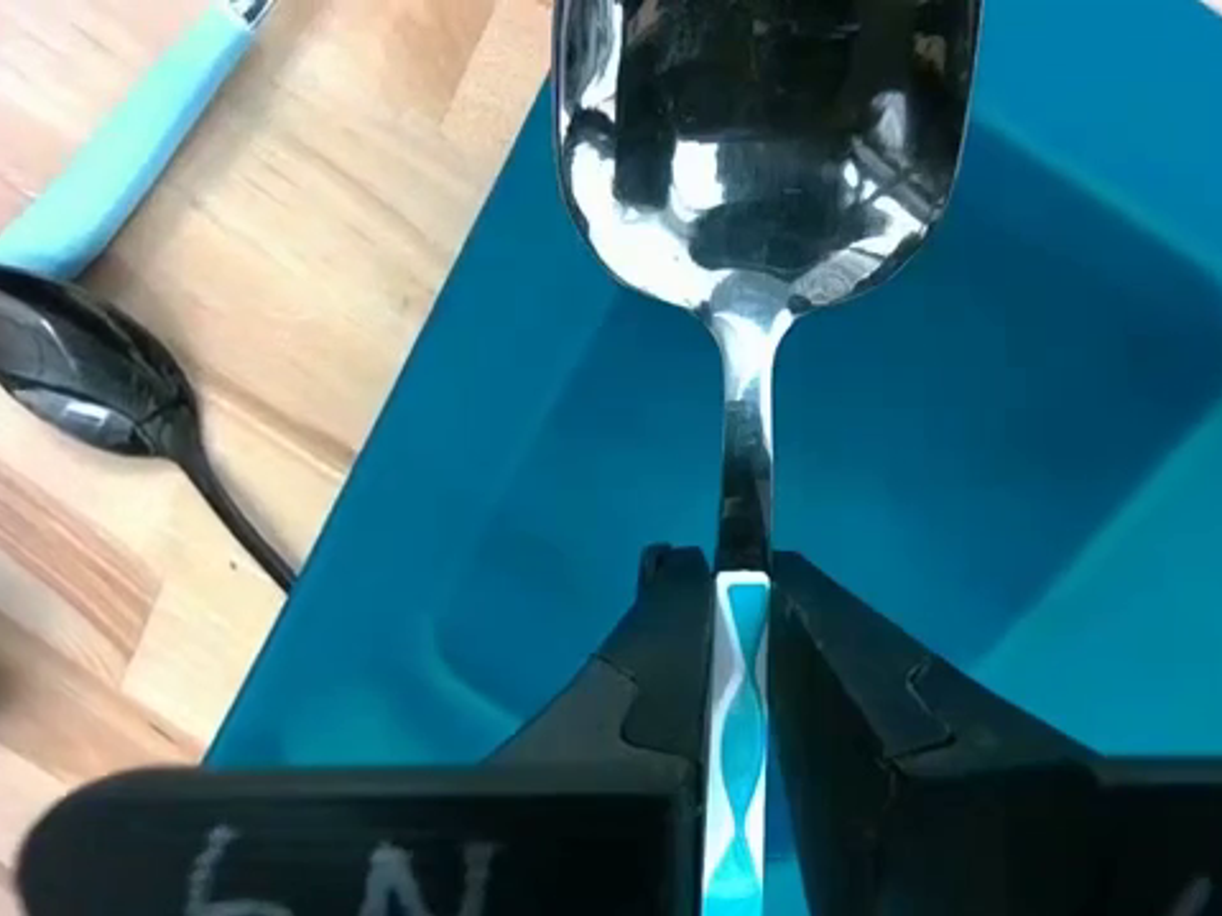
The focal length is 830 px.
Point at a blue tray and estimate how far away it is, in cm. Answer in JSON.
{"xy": [1133, 437], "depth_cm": 15.3}
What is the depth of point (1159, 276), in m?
0.146
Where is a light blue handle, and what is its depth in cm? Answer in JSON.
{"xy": [52, 241], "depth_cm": 17.8}
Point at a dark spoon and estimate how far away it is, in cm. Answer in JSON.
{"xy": [85, 368], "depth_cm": 17.4}
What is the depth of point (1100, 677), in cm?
16.6
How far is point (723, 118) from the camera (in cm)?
8.4
